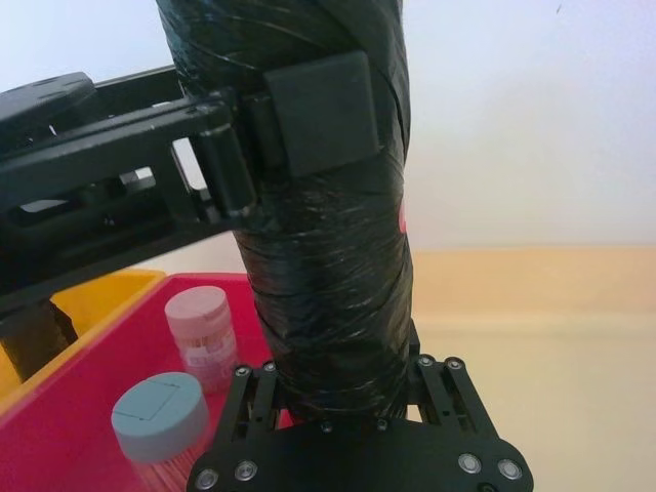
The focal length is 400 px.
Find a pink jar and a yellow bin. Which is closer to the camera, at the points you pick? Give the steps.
Pink jar: at (199, 318), depth ≈ 31.7 cm
Yellow bin: at (94, 302), depth ≈ 44.7 cm
Comparison: 31.7 < 44.7
Closer: pink jar
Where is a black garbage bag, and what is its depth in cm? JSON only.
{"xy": [329, 263], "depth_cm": 9.4}
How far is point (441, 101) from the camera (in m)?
0.36
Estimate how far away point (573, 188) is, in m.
0.38
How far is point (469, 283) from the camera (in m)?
0.40
